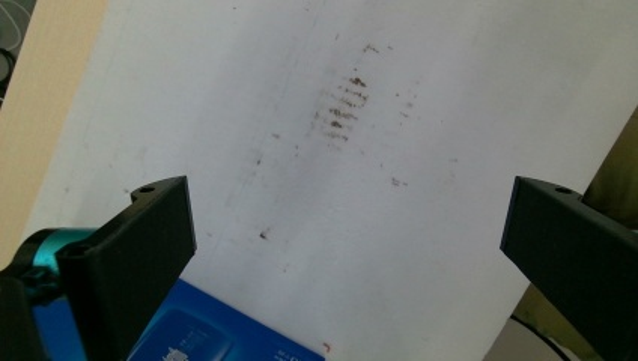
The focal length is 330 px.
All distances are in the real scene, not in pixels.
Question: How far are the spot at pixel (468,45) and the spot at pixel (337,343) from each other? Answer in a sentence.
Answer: It comes to 12.7 in.

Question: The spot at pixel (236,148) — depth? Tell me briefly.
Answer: About 13.1 in from the camera.

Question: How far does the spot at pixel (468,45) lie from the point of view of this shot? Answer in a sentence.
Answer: It's roughly 11.9 in from the lens.

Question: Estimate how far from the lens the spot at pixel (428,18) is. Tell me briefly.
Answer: Estimated at 11.9 in.

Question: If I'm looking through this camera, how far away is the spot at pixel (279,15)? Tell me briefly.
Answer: About 12.4 in.

